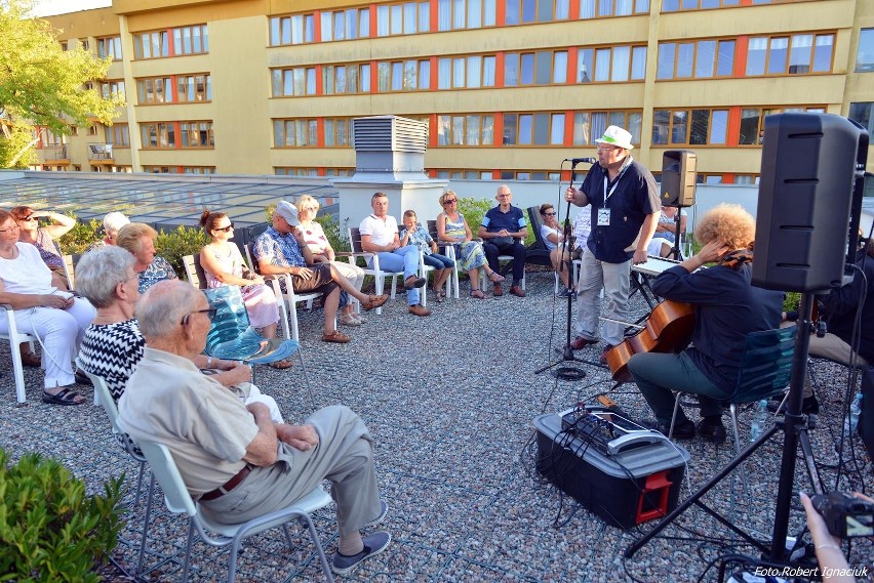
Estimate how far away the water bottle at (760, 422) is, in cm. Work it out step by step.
Edge pixels: (761, 399), (756, 439)
Actual size ~ 25.1 cm
Size in the image = sqrt((761 - 756)**2 + (439 - 399)**2) = 40 px
Focal length ~ 600 px
Depth = focal length * actual size / size in the image = 600 * 25.1 / 40 = 376.5 cm
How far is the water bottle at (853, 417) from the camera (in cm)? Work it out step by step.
Edge pixels: (857, 392), (848, 436)
Actual size ~ 28.2 cm
Size in the image = sqrt((857 - 848)**2 + (436 - 392)**2) = 45 px
Depth = focal length * actual size / size in the image = 600 * 28.2 / 45 = 376.0 cm
